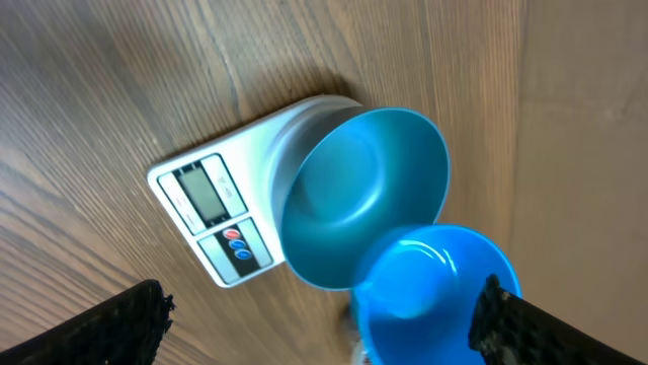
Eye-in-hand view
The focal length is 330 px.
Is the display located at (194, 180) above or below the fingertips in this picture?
Above
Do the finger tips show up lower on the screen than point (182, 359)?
No
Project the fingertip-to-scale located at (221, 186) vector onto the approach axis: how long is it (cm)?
18.6 cm
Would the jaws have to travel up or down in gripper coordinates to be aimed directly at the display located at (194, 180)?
Down
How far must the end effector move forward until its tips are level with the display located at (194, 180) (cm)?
17.8 cm
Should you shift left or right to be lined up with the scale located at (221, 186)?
Left
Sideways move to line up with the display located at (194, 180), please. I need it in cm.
Left by 11.0 cm
